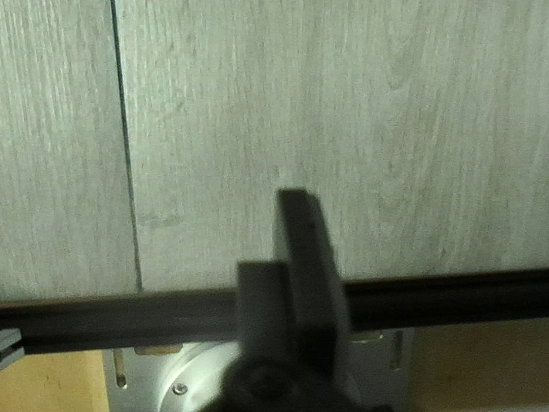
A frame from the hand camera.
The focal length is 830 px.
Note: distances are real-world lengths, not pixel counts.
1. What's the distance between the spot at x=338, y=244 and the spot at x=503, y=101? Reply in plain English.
Straight line: 11.6 centimeters.
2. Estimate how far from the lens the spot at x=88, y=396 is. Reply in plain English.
It's 51.3 centimeters away.
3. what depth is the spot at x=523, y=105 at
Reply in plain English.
Around 44.1 centimeters.
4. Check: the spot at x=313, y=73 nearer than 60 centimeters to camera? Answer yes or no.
yes
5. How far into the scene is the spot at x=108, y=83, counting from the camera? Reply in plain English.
Roughly 40.9 centimeters from the viewpoint.
